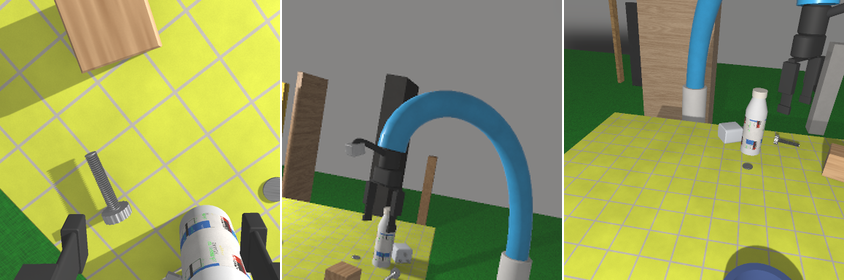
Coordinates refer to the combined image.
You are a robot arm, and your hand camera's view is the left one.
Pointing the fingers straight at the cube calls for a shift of 3.3 cm to the left and 9.8 cm up.
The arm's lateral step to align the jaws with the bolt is 3.9 cm to the left.
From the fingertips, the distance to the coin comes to 15.0 cm.
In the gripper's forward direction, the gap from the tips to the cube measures 6.8 cm.
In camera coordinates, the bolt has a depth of 29.0 cm.
